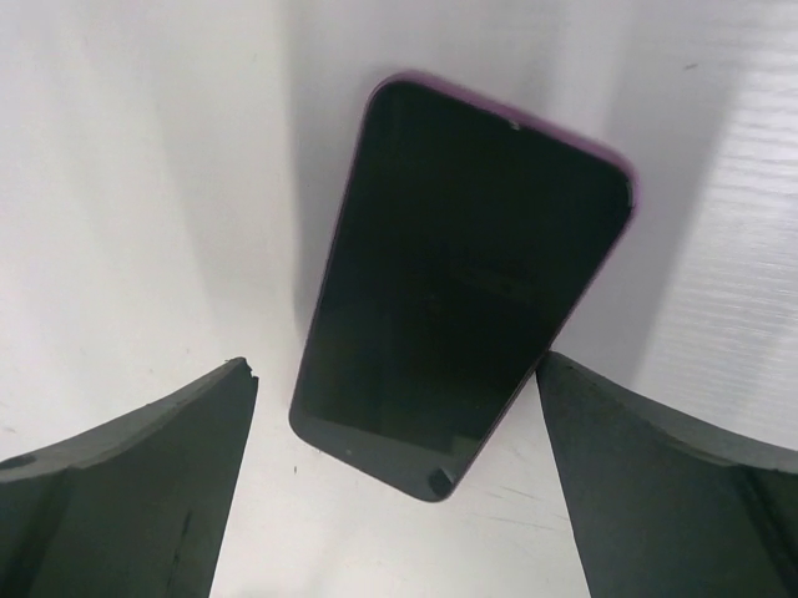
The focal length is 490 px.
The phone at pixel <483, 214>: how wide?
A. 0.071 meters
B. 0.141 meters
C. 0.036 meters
A
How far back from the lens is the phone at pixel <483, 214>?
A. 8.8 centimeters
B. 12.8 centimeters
B
